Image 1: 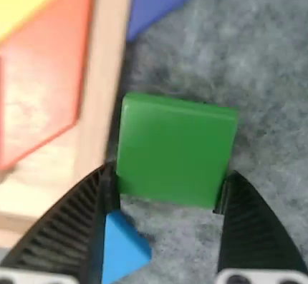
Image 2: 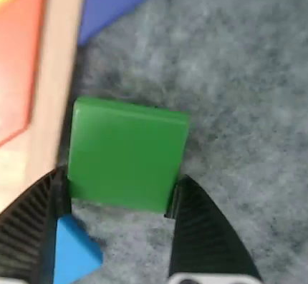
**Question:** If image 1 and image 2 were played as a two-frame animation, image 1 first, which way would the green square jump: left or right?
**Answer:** Left.

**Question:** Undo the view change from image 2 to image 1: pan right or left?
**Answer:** Right.

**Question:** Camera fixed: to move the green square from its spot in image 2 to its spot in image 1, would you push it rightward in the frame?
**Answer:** Yes.

